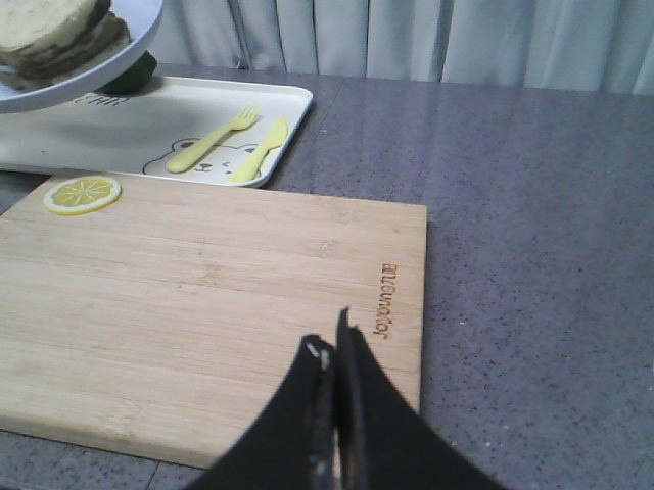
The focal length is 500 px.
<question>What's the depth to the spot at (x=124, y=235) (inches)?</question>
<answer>Roughly 14.9 inches.</answer>
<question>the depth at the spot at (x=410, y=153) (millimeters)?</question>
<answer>Roughly 535 millimeters from the viewpoint.</answer>
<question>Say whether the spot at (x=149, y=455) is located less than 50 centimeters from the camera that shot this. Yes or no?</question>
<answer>Yes.</answer>
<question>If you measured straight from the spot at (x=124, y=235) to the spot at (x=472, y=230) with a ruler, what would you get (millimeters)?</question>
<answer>~275 millimeters</answer>
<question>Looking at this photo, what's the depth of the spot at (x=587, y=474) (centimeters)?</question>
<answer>It's about 24.6 centimeters away.</answer>
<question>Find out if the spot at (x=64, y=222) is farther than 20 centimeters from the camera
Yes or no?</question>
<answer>Yes.</answer>
